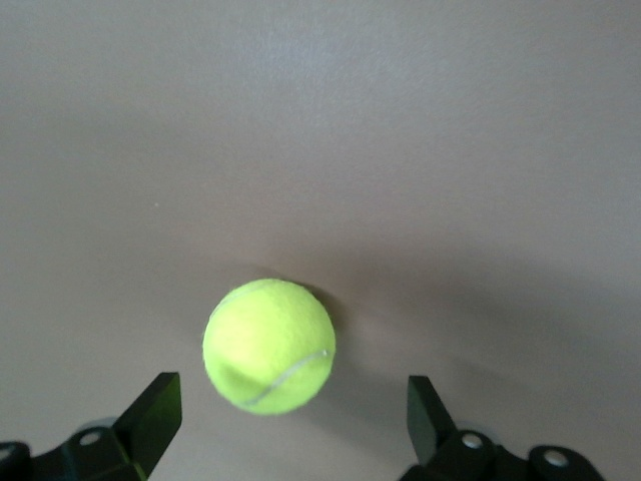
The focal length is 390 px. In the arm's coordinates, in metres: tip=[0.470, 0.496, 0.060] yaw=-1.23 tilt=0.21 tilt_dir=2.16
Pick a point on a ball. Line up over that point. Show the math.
Ball: at (267, 346)
Spot straight below the gripper: (297, 383)
Error right in the picture: about -0.009 m
Error up in the picture: about 0.020 m
Picture right, in the arm's axes = (cos(yaw), sin(yaw)) = (cos(-1.23), sin(-1.23)) = (0.334, -0.942)
Picture up, in the arm's axes = (-sin(yaw), cos(yaw)) = (0.942, 0.334)
Move = error right * picture right + error up * picture up = -0.009 * (0.334, -0.942) + 0.020 * (0.942, 0.334) = (0.016, 0.015) m
Target = tip + move = (0.470, 0.496) + (0.016, 0.015) = (0.486, 0.511) m
Distance to move = sqrt(0.016^2 + 0.015^2) = 0.022 m
Already lined up (within 0.02 m)? 0.022 >= 0.02, so no
